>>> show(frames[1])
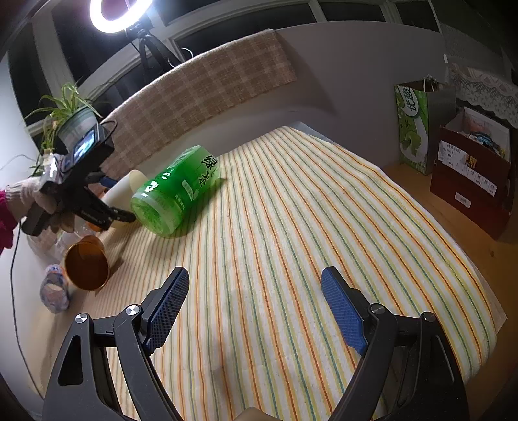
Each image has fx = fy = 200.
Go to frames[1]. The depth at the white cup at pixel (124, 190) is 25.8 centimeters.
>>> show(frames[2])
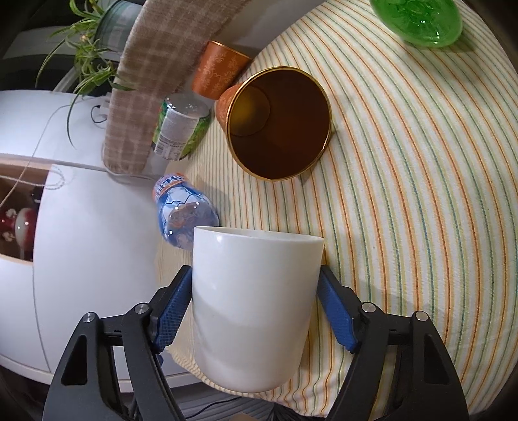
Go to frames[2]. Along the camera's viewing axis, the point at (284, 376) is 8.2 centimeters out.
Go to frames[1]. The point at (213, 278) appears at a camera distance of 15.1 centimeters.
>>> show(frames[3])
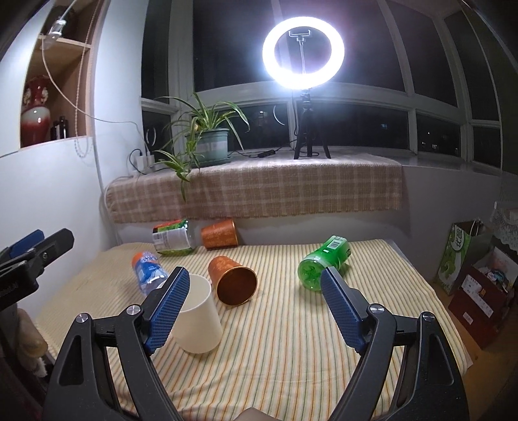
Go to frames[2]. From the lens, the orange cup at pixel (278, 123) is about 13.6 centimeters away.
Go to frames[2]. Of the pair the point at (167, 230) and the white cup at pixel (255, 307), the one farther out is the point at (167, 230).
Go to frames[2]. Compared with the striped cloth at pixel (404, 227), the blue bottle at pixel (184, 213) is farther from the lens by 10.1 centimeters.
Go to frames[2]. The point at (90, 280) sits 35.9 centimeters from the camera.
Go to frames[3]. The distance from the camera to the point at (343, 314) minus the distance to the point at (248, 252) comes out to -38.9 centimeters.
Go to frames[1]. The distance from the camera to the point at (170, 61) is 75.7 centimeters.
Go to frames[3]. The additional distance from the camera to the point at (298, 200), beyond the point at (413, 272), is 18.6 centimeters.
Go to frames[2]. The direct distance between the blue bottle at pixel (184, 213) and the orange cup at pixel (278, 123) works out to 11.7 centimeters.
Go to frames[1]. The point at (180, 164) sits 22.4 centimeters from the camera.
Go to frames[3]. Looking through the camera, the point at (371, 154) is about 56.1 centimeters away.
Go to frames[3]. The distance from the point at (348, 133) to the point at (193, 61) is 112.4 centimeters.
